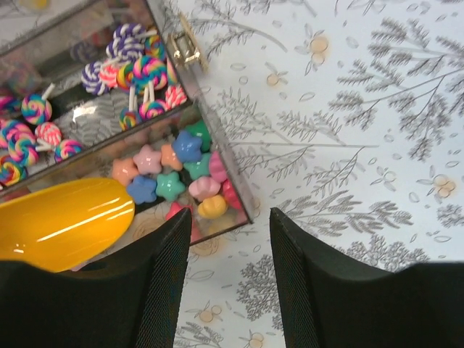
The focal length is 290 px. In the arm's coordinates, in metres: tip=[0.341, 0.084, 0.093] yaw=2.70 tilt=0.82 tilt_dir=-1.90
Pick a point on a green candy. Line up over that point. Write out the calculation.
Green candy: at (199, 130)
Spot straight below the gripper: (238, 200)
Gap right in the picture: about -0.030 m
Gap up in the picture: about 0.050 m
Picture right, in the arm's axes = (cos(yaw), sin(yaw)) = (cos(2.70), sin(2.70)) = (-0.904, 0.427)
Picture up, in the arm's axes = (-sin(yaw), cos(yaw)) = (-0.427, -0.904)
Move = gap right * picture right + gap up * picture up = -0.030 * (-0.904, 0.427) + 0.050 * (-0.427, -0.904) = (0.006, -0.058) m
Goal = tip + move = (0.341, 0.084) + (0.006, -0.058) = (0.347, 0.026) m
Length of the move = sqrt(0.006^2 + (-0.058)^2) = 0.058 m
Lined up before the move (within 0.02 m)? 0.058 >= 0.02, so no
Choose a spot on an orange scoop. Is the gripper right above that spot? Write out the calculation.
Orange scoop: at (55, 228)
Spot straight below the gripper: (238, 200)
Gap right in the picture: about -0.136 m
Gap up in the picture: about -0.022 m
Picture right, in the arm's axes = (cos(yaw), sin(yaw)) = (cos(2.70), sin(2.70)) = (-0.904, 0.427)
Picture up, in the arm's axes = (-sin(yaw), cos(yaw)) = (-0.427, -0.904)
Move = gap right * picture right + gap up * picture up = -0.136 * (-0.904, 0.427) + (-0.022) * (-0.427, -0.904) = (0.132, -0.038) m
Goal = tip + move = (0.341, 0.084) + (0.132, -0.038) = (0.473, 0.046) m
Length of the move = sqrt(0.132^2 + (-0.038)^2) = 0.137 m
Lined up (within 0.02 m)? 0.137 >= 0.02, so no
